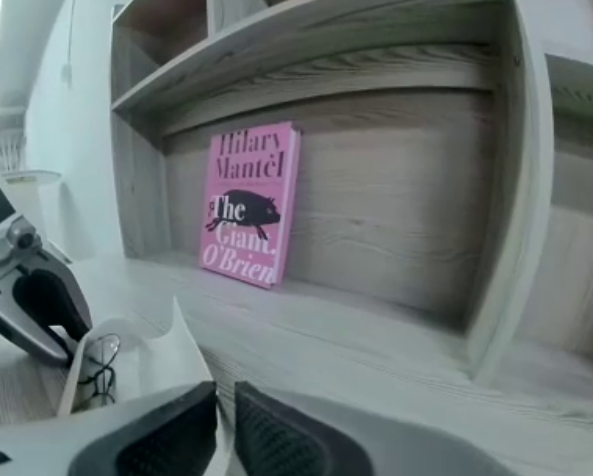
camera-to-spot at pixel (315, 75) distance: 31 cm
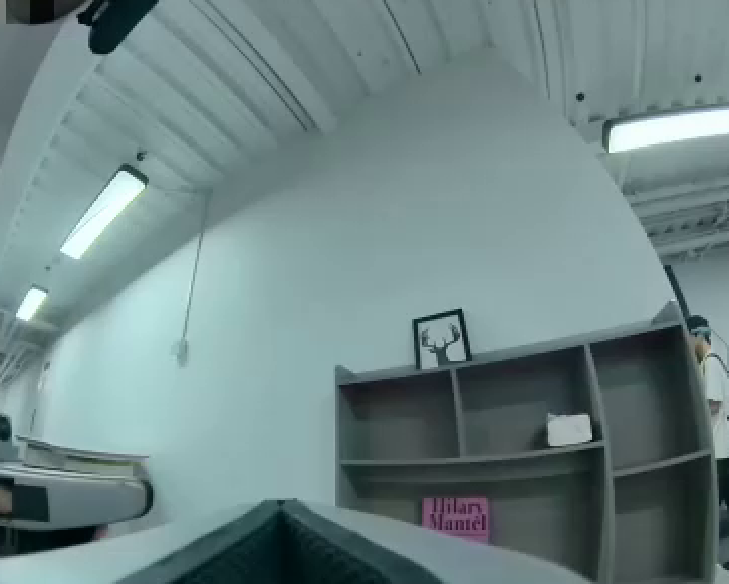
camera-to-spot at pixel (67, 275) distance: 238 cm
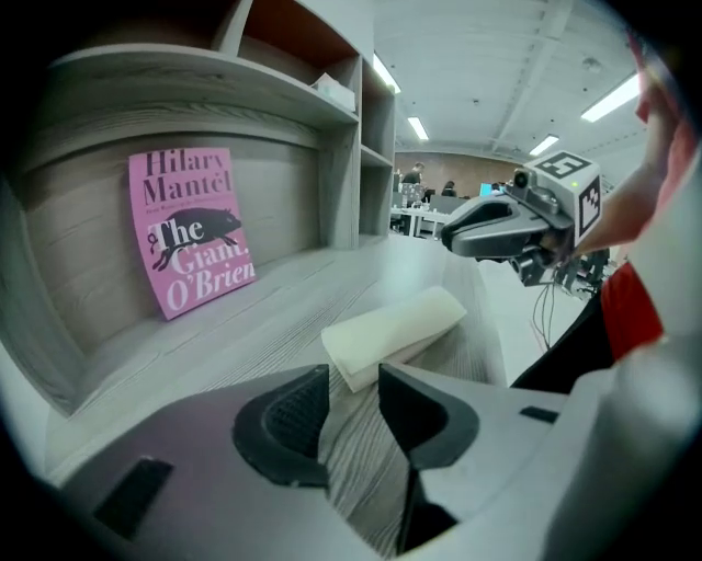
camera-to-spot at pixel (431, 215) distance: 183 cm
